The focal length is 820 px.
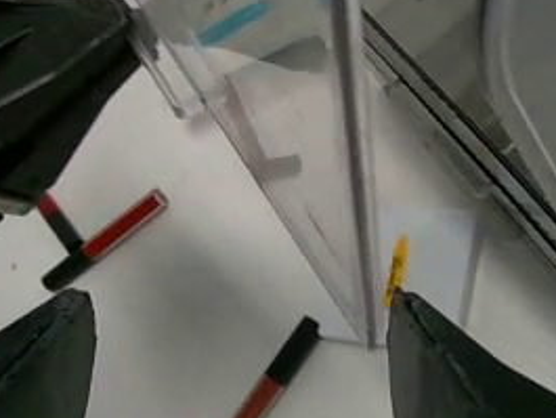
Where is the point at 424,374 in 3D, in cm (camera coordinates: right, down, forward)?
(2.1, 2.3, 11.5)

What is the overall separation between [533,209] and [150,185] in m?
0.26

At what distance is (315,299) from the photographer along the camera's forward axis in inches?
18.03

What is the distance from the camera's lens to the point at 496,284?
40.9cm

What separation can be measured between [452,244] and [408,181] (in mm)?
53

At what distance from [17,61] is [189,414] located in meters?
0.27

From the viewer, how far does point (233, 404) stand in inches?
18.04

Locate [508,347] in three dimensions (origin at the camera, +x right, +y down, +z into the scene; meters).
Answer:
(0.111, 0.067, 0.394)

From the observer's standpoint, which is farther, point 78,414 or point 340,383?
point 340,383

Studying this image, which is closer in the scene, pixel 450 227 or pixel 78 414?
pixel 78 414

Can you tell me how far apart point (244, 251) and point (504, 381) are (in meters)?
0.40

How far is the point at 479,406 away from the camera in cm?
9.2

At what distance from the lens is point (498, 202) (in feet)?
1.40

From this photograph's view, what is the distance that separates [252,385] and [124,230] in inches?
5.95

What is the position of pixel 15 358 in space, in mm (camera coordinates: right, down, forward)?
(-34, 20, 107)

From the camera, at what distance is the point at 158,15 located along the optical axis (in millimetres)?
245

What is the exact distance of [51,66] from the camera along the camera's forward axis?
249 millimetres

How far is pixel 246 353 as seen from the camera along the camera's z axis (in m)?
0.47

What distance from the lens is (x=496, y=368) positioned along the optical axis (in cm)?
10.6

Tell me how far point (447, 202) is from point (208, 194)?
16.2 cm
